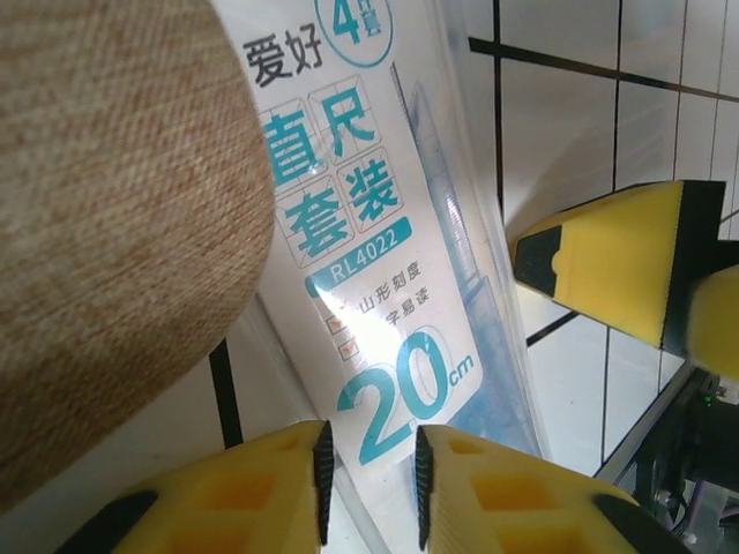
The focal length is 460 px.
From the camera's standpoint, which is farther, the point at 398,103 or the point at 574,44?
the point at 574,44

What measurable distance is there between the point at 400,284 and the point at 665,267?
98 millimetres

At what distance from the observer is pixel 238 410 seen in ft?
0.296

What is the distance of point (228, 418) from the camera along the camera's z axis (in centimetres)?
8.9

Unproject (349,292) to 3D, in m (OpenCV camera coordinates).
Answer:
(-0.004, 0.003, 0.106)

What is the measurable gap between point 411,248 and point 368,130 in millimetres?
32

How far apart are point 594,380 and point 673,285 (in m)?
0.086

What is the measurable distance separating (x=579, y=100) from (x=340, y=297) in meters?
0.137

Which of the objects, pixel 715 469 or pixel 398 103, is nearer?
pixel 398 103

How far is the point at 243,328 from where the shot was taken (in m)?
0.089

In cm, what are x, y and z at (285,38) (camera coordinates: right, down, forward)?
(-1.6, -4.7, 8.8)

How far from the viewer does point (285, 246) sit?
0.093m

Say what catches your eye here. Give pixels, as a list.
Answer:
- tan fabric pouch (104,231)

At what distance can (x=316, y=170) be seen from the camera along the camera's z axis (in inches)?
3.79

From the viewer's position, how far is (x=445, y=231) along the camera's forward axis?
0.128m

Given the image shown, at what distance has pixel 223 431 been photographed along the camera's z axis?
0.290 ft

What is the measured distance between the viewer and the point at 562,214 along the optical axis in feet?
0.548

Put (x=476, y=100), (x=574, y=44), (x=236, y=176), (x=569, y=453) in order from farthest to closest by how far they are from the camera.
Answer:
(x=569, y=453)
(x=574, y=44)
(x=476, y=100)
(x=236, y=176)
